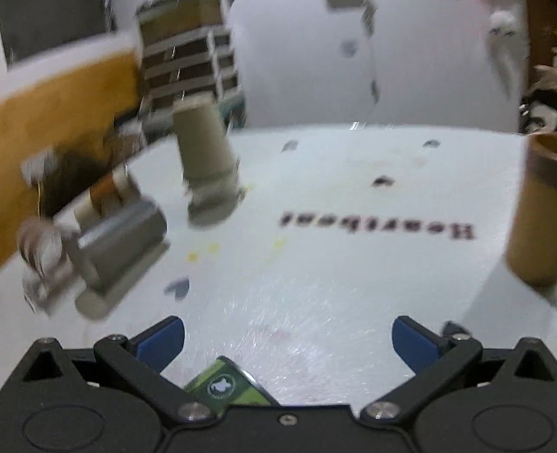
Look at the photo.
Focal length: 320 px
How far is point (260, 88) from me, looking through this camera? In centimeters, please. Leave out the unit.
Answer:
124.6
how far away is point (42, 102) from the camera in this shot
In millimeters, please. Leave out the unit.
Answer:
914
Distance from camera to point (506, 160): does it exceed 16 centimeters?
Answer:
Yes.
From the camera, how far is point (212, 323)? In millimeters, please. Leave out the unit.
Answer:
260
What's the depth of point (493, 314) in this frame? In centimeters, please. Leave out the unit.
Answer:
20.5
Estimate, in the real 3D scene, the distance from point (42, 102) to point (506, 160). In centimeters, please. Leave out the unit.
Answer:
140.5
